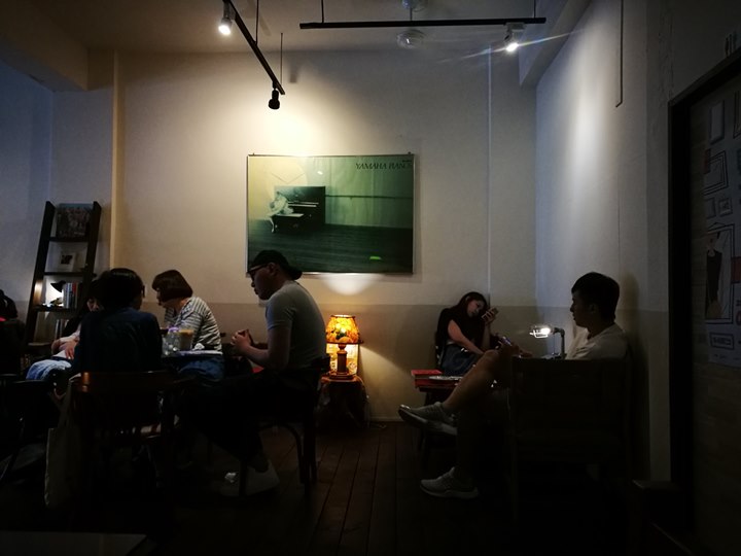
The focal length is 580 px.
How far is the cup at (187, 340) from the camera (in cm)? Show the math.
Edge pixels: (186, 329), (186, 351)
Physical size: about 12.0 cm
Apparent size = 351 - 329 = 22 px
Depth = focal length * physical size / apparent size = 580 * 12.0 / 22 = 316.4 cm
